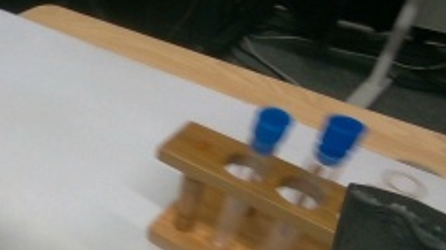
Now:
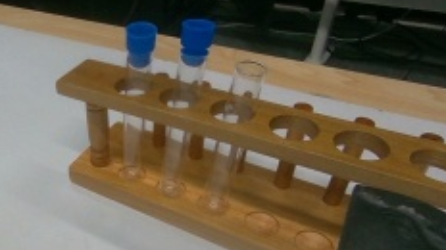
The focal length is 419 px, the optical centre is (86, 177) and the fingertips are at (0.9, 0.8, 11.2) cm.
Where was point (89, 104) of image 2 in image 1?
[189, 177]
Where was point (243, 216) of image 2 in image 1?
out of view
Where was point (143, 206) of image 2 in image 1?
out of view
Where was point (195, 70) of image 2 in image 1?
[328, 170]
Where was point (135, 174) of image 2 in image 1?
[222, 246]
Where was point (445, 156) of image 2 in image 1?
out of view
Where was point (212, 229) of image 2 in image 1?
out of view
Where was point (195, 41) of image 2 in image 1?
[337, 143]
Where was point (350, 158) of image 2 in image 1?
out of view
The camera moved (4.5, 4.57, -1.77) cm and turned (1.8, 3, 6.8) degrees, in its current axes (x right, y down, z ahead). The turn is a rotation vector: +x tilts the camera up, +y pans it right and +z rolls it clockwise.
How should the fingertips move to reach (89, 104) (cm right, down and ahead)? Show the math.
Same point in image 1: (189, 177)
Lens distortion: small
With the camera's turn undone = (189, 177) rotated by (-1.8, -3, -6.8) degrees = (166, 179)
Parallax in x = 166 - 89 = 77 px
Pixels from centre = 166 - 86 = 80 px
Depth = (focal length · move right - pixels from centre · move ahead) / parallax = (419 · 4.5 - 80 · (-1.77)) / 77 = (1885.5 - (-141.6)) / 77 = 2027.1 / 77 = 26.3 cm
Right of the camera = (x - centre x) · depth / focal length = (89 - 86) · 26.3 / 419 = 0.2 cm
Down from the camera = (y - centre y) · depth / focal length = (104 - 177) · 26.3 / 419 = -4.6 cm
From the fingertips = (right, down, depth) - fingertips = (0.2, -4.6, 26.3) - (0.9, 0.8, 11.2) = (-0.7, -5.4, 15.1) cm
Would the fingertips close on that exact spot? no
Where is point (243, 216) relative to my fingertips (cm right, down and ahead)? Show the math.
Same point in image 1: out of view, so can't triangulate
Depth by eye ≈ 25.5 cm
Right of the camera = (x - centre x) · depth / focal length = (243 - 86) · 25.5 / 419 = 9.6 cm
Down from the camera = (y - centre y) · depth / focal length = (216 - 177) · 25.5 / 419 = 2.4 cm
From the fingertips = (right, down, depth) - fingertips = (9.6, 2.4, 25.5) - (0.9, 0.8, 11.2) = (8.7, 1.6, 14.3) cm
Would the fingertips close on that exact spot? no
